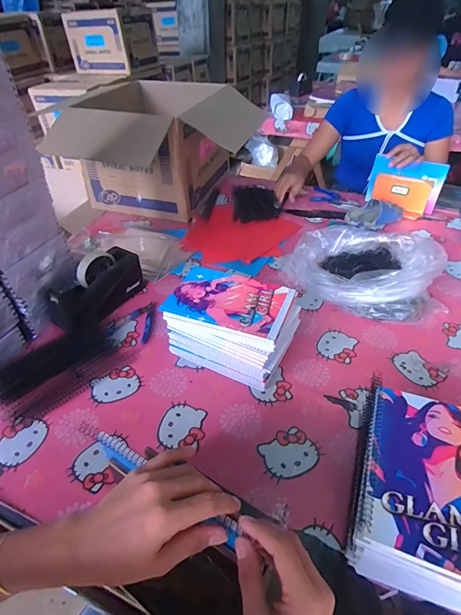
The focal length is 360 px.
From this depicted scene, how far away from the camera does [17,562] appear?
0.989ft

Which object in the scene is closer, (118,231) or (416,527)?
(416,527)

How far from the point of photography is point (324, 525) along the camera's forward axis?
1.541ft

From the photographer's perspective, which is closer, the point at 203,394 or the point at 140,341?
the point at 203,394

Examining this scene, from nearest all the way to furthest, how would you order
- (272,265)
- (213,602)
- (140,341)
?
(213,602) → (140,341) → (272,265)

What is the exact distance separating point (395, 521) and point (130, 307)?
0.65 metres

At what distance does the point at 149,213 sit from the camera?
3.709 ft

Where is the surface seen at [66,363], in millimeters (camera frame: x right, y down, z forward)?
(-307, 104, 672)

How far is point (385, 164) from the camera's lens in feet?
3.58

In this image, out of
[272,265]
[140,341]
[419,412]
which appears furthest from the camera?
[272,265]

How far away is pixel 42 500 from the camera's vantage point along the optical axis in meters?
0.50

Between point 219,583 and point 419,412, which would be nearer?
point 219,583

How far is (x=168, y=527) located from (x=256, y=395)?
344mm

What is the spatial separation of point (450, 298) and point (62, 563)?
856 mm

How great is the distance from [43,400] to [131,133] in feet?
2.37

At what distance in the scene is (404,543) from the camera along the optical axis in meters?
0.35

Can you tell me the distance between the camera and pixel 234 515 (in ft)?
1.09

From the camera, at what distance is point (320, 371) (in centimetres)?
66.2

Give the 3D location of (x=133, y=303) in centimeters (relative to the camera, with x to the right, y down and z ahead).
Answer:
(-22.6, -0.9, 83.2)

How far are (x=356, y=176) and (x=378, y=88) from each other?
29.3 centimetres

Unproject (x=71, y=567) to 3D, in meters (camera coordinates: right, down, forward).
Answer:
(-0.127, 0.209, 0.288)

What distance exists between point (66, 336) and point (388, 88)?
1305mm

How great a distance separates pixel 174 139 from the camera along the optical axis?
0.95m
